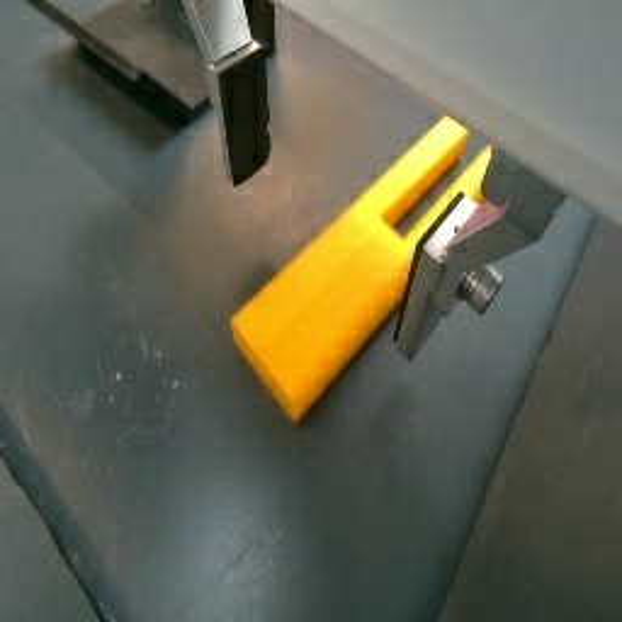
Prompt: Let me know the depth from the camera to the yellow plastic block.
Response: 6.0 inches

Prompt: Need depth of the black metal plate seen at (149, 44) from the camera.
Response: 9.9 inches

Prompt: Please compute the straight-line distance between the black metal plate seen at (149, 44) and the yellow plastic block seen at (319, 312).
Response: 7.9 inches

